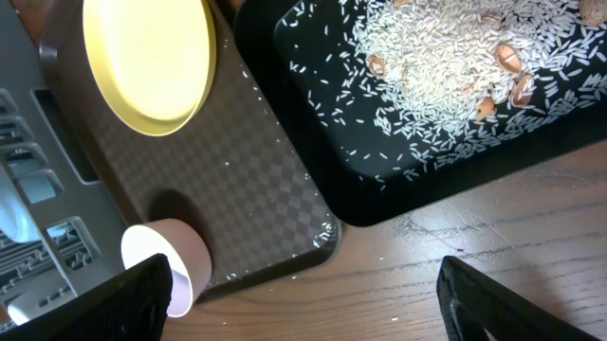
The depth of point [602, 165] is 18 centimeters.
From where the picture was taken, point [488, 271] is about 23 centimeters away.
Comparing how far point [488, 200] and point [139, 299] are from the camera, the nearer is point [139, 299].
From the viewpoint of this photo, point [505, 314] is 7 centimeters away.
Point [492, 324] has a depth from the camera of 8 centimeters.
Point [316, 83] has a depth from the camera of 25 centimeters.
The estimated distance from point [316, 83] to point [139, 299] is 20 centimeters.
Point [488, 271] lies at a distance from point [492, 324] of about 19 centimeters.
